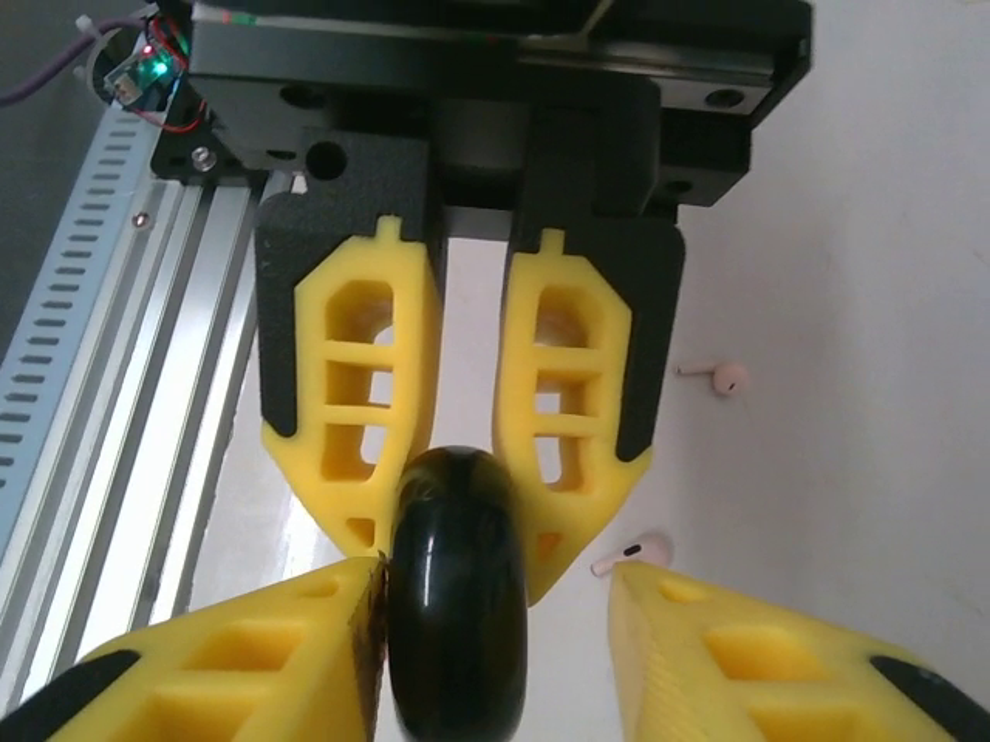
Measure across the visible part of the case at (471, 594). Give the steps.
Real size ≈ 1.8 cm
Endpoints: (387, 594), (525, 594)
Apparent size = 525 − 387 = 138 px
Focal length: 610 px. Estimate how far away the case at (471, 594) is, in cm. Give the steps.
Distance from the camera = focal length × real size / apparent size = 610 × 1.8 / 138 = 8.0 cm
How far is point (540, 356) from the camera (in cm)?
9.5
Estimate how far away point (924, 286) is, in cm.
30.7
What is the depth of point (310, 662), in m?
0.062
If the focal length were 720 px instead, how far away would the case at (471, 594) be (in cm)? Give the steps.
Distance from the camera = focal length × real size / apparent size = 720 × 1.8 / 138 = 9.4 cm
